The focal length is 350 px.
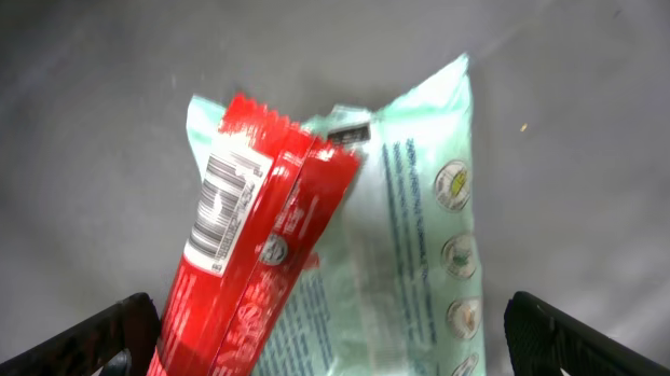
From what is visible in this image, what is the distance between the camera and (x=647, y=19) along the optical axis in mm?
119

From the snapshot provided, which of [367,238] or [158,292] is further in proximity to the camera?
[158,292]

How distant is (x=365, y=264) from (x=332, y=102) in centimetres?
5.3

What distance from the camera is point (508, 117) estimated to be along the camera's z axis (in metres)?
0.12

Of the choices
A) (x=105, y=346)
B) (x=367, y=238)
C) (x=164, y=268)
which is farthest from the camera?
(x=164, y=268)

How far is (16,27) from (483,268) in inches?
6.83

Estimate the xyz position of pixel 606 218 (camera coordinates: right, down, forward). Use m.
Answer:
(0.102, 0.011, 0.131)

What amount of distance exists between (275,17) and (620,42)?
0.387 ft

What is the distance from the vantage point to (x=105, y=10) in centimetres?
10.7

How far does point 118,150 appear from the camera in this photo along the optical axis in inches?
4.48

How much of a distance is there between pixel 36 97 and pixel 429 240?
0.13m

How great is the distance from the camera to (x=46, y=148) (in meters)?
0.11

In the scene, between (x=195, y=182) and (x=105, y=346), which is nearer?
(x=105, y=346)

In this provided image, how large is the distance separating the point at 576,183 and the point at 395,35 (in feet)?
0.28

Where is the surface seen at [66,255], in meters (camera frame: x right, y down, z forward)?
(-0.092, 0.023, 0.118)

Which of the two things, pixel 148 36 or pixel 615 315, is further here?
pixel 615 315

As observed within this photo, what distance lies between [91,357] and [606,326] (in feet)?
0.55

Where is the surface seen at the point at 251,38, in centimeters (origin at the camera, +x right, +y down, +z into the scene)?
(-2.7, -4.8, 11.2)

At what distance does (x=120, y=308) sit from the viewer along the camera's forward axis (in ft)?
0.27

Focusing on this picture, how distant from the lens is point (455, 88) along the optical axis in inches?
4.01

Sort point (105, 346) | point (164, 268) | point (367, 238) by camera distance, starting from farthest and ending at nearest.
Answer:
point (164, 268) → point (367, 238) → point (105, 346)

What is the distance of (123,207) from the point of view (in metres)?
0.12

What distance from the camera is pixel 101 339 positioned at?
0.07 metres
